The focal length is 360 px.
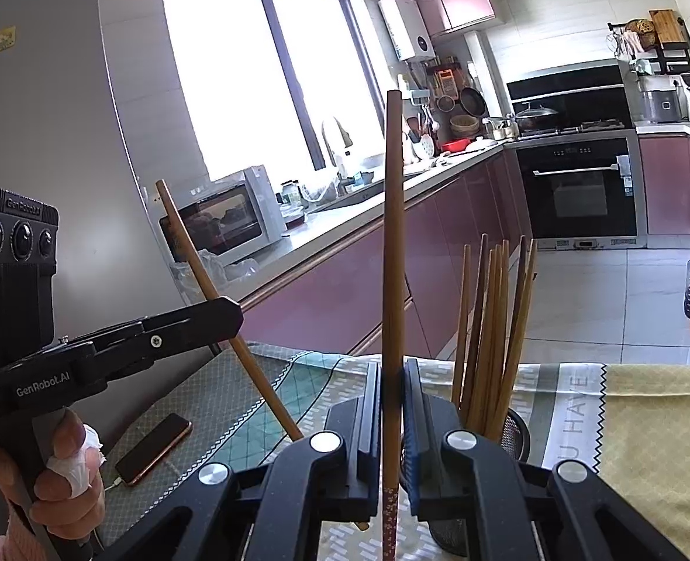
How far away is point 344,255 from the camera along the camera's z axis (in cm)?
109.2

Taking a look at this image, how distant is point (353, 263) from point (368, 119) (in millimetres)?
1553

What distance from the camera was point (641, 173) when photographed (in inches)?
59.69

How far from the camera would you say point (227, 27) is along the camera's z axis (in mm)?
1440

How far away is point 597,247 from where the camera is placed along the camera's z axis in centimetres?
194.5

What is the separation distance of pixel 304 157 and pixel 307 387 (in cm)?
160.1

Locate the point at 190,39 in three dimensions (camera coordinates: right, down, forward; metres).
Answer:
(-0.767, -1.120, 1.300)

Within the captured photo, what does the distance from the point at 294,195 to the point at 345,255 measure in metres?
0.677

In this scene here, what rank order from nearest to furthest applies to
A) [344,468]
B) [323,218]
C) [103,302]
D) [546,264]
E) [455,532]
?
[344,468], [455,532], [103,302], [323,218], [546,264]

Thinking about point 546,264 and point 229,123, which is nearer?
point 229,123

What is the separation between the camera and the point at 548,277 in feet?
6.279

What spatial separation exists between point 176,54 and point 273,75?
0.578 metres

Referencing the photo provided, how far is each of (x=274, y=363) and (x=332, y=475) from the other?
51.8 cm

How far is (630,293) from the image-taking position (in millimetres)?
1422

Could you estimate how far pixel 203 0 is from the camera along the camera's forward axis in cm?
131.2

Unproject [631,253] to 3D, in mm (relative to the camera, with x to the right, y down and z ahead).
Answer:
(1786, -181, 1729)

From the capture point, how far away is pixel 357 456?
3.00 inches

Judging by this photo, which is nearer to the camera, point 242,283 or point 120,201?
point 120,201

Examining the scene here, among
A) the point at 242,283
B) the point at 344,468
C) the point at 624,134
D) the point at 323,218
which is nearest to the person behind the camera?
the point at 344,468

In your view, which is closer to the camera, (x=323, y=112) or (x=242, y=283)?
(x=242, y=283)

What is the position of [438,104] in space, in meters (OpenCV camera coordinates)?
(0.684, -1.348, 2.442)

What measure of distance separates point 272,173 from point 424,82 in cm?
149.4

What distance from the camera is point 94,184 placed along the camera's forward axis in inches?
20.37
